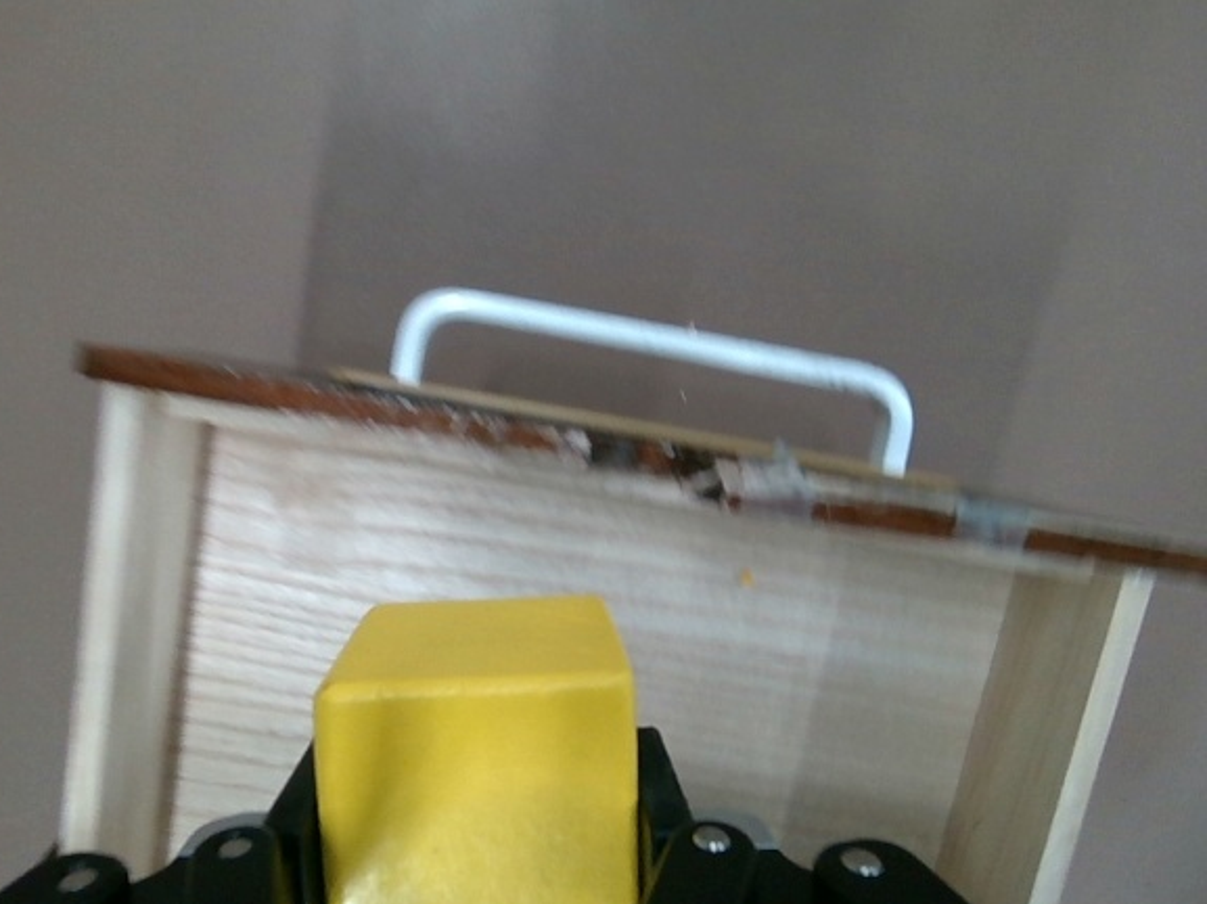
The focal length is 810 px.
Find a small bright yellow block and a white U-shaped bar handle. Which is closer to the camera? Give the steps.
Small bright yellow block: at (475, 722), depth ≈ 12.3 cm
White U-shaped bar handle: at (438, 308), depth ≈ 24.9 cm
Compare the depths: 12.3 < 24.9
Closer to the camera: small bright yellow block
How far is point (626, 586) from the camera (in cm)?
29.5
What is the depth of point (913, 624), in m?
0.298
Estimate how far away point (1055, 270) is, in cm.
38.2
